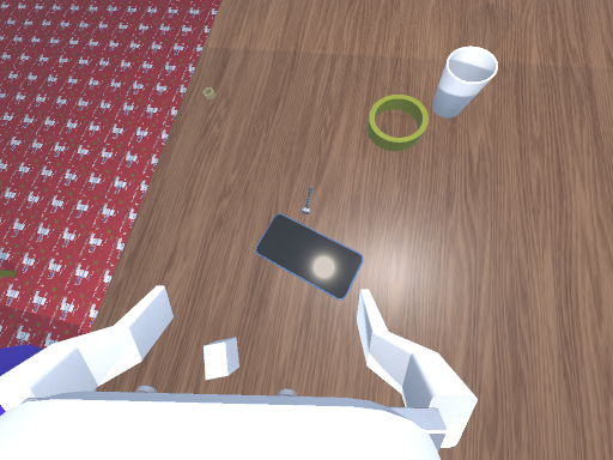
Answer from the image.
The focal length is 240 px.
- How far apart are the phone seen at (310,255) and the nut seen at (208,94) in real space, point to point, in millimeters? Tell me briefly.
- The phone seen at (310,255) and the nut seen at (208,94) are 372mm apart.
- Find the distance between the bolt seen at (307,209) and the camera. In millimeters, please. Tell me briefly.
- The bolt seen at (307,209) is at a depth of 370mm.
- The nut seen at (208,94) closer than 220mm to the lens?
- no
